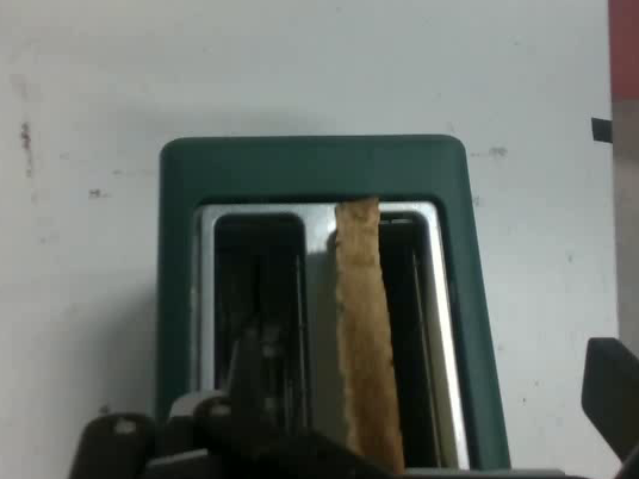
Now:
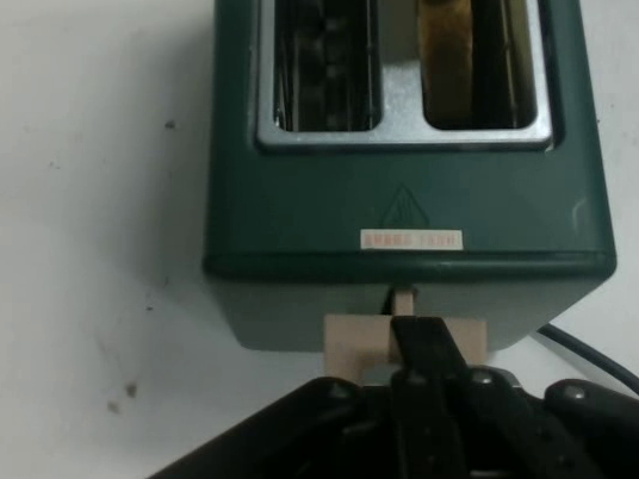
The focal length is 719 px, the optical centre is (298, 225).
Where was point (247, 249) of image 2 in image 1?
out of view
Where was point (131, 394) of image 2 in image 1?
out of view
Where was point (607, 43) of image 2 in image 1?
[529, 315]
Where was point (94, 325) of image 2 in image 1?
out of view
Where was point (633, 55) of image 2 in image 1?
[553, 328]
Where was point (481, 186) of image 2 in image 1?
out of view
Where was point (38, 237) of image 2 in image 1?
out of view
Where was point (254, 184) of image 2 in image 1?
out of view
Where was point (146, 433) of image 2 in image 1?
out of view
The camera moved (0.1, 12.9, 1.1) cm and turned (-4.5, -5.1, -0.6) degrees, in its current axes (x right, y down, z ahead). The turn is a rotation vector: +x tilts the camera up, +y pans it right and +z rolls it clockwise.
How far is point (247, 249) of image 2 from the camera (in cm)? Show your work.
In image 1: out of view, so can't triangulate
Estimated depth ≈ 22.2 cm
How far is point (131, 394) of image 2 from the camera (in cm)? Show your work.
In image 1: out of view, so can't triangulate
Estimated depth ≈ 36.8 cm
